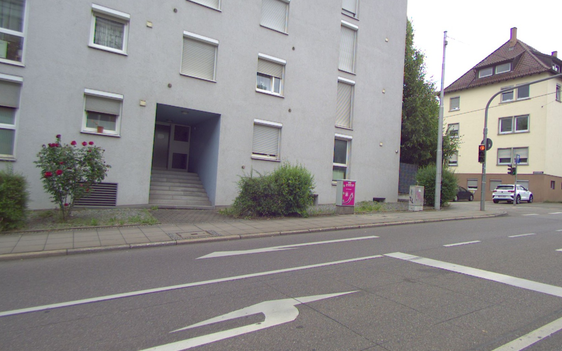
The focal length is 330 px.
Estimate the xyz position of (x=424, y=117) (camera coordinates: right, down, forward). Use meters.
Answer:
(8.47, -3.32, 19.88)

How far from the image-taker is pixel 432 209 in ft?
49.4

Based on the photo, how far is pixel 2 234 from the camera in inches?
286

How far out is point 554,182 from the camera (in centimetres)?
3139

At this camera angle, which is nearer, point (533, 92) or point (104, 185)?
point (104, 185)

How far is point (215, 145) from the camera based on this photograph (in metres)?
13.2

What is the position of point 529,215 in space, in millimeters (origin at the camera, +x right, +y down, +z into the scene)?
(10678, 1655, 14698)

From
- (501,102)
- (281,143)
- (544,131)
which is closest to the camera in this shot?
(281,143)

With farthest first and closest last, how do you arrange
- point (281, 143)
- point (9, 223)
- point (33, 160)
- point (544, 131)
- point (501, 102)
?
1. point (501, 102)
2. point (544, 131)
3. point (281, 143)
4. point (33, 160)
5. point (9, 223)

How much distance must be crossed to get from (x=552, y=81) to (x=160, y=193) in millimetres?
35654

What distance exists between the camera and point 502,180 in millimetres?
32389

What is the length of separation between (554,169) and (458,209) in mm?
23410

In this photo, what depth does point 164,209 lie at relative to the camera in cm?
1148

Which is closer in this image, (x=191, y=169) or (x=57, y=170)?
(x=57, y=170)

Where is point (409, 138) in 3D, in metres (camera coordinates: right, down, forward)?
(7.46, -2.11, 19.62)

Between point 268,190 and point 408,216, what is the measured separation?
5353mm

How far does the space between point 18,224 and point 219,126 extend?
7.17m

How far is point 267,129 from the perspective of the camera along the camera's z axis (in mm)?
14504

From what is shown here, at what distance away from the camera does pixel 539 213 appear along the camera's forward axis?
50.8ft

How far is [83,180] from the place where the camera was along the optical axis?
363 inches

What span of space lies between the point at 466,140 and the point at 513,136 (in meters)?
4.37

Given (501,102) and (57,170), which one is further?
(501,102)

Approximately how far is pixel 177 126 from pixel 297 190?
9.45 m
